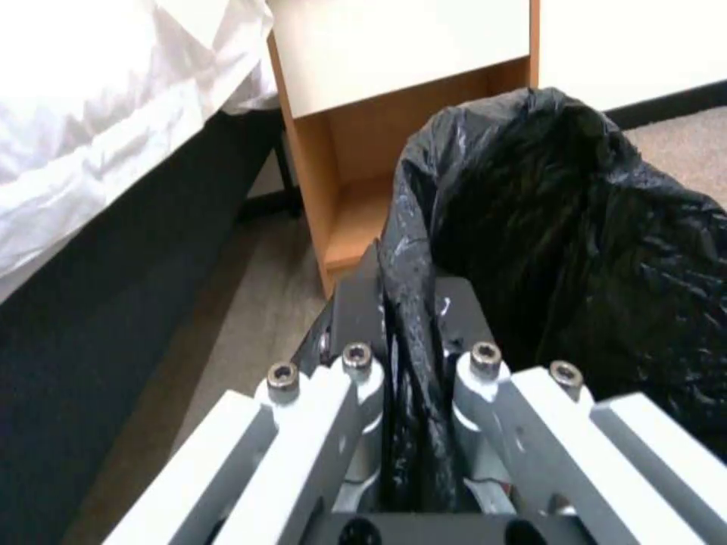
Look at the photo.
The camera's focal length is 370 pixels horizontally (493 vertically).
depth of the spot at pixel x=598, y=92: 93.0 cm
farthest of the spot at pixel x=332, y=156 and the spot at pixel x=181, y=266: The spot at pixel x=332, y=156
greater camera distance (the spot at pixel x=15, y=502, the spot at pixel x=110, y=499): The spot at pixel x=110, y=499
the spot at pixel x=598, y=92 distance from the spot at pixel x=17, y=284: 113.6 cm
